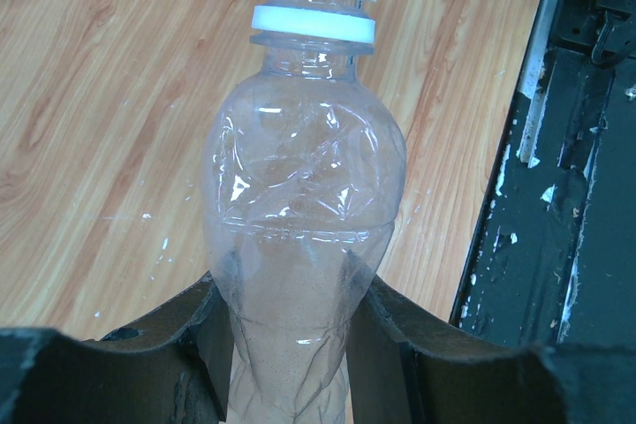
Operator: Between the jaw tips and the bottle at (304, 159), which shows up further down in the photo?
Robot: the jaw tips
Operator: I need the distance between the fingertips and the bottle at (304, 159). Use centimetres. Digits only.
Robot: 6.9
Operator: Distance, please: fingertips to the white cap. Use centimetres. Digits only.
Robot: 8.9
